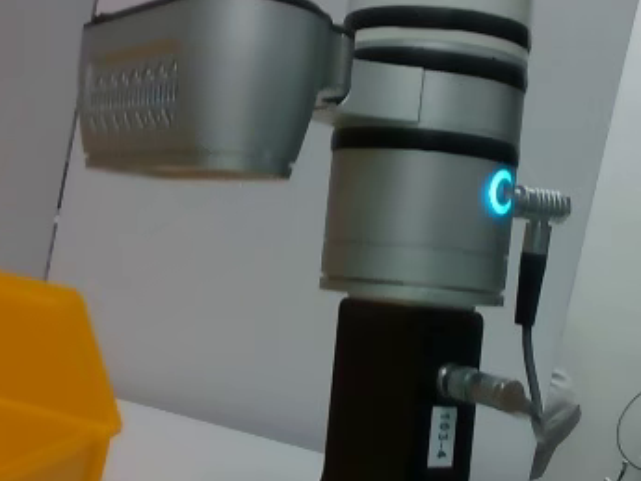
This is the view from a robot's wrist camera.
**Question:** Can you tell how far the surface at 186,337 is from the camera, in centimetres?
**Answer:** The camera is separated from the surface at 186,337 by 86.5 centimetres.

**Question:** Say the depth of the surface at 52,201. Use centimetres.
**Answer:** The camera sees the surface at 52,201 at a depth of 88.0 centimetres.

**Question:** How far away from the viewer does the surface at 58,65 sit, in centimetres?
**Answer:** Seen from the camera, the surface at 58,65 lies at a depth of 84.8 centimetres.

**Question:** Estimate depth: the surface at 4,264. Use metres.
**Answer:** Measured from the camera, the surface at 4,264 is 0.844 metres away.

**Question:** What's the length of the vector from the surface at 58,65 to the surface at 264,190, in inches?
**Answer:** The distance separating the surface at 58,65 and the surface at 264,190 is roughly 6.9 inches.

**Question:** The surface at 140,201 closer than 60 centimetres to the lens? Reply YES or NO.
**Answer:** NO.

